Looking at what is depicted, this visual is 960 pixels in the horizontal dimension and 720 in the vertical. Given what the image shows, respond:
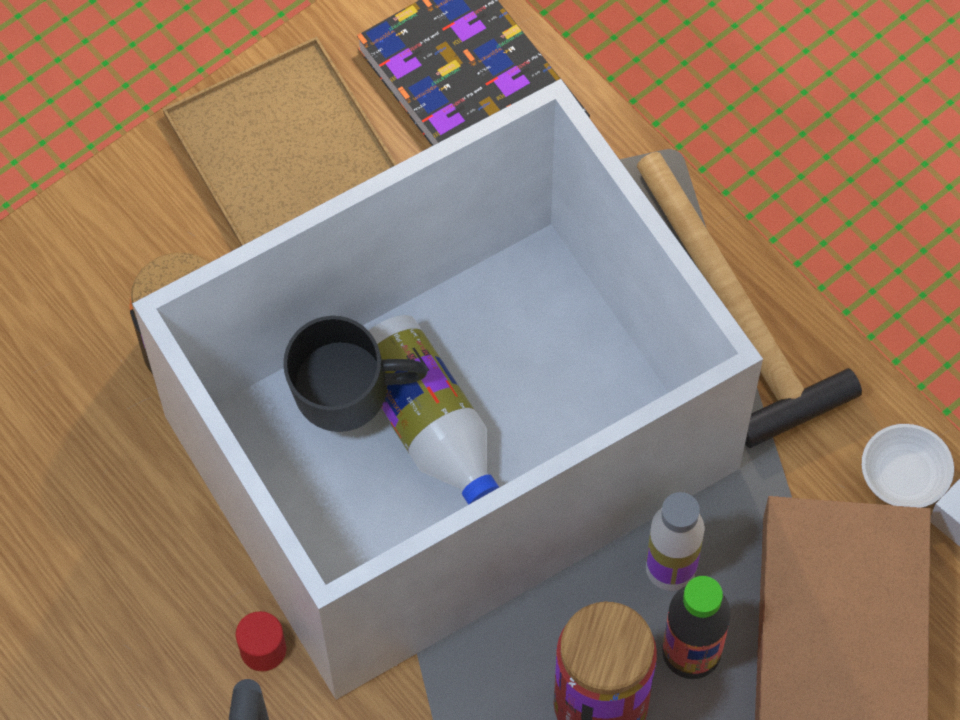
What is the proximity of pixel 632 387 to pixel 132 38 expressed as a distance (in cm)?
111.1

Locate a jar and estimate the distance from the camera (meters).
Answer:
(604, 665), 1.976 meters

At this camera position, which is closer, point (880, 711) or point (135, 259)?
point (880, 711)

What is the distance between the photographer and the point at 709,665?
2105mm

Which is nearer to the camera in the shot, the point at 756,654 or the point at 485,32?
the point at 756,654

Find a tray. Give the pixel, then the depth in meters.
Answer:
(278, 139), 2.350 meters

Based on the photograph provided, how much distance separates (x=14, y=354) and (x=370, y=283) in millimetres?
327

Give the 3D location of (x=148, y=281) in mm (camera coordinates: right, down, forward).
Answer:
(-281, -66, 2173)

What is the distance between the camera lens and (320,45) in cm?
238.5

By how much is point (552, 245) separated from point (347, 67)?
26.8cm

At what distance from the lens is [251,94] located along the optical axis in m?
2.371

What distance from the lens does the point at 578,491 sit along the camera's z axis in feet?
6.655

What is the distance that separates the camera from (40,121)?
10.039 feet

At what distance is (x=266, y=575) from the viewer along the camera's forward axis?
83.96 inches

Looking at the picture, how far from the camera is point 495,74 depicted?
2354mm

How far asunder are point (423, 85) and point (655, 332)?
34.6 cm

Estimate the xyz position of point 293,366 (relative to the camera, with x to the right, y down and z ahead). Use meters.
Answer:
(-0.156, 0.005, 2.147)

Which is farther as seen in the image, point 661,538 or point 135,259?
point 135,259

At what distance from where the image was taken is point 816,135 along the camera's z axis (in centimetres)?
304.3
